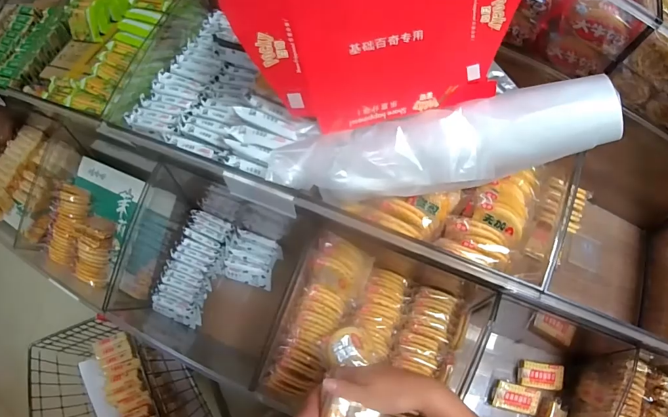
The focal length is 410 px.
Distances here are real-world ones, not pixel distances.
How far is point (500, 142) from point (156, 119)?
43.7cm

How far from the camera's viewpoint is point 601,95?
358 mm

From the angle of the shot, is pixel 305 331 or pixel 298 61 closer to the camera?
pixel 298 61

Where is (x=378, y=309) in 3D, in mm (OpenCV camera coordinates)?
(73, 166, 646)

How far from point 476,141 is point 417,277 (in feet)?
1.027

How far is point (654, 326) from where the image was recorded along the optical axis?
507 mm

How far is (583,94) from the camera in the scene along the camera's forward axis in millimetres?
367

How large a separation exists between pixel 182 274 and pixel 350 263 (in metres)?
0.368

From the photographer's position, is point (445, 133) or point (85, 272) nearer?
point (445, 133)

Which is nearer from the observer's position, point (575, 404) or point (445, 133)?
point (445, 133)

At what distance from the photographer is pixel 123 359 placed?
2.603 feet

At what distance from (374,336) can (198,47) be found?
0.539m

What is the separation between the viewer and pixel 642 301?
22.03 inches

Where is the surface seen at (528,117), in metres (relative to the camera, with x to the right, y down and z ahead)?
(0.206, -0.101, 0.390)

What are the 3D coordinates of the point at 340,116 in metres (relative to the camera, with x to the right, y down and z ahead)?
(0.007, -0.102, 0.443)

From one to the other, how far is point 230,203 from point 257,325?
26.3 cm

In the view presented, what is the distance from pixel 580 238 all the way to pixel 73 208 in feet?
3.207

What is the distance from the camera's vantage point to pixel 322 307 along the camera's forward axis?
0.646 m

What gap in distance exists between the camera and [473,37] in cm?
38.1

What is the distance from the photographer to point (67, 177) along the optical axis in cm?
81.7

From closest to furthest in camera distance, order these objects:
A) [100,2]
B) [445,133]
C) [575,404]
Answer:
[445,133] < [100,2] < [575,404]

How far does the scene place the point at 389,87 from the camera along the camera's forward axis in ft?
1.383

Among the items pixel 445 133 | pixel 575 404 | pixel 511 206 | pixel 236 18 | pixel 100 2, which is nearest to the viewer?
pixel 236 18
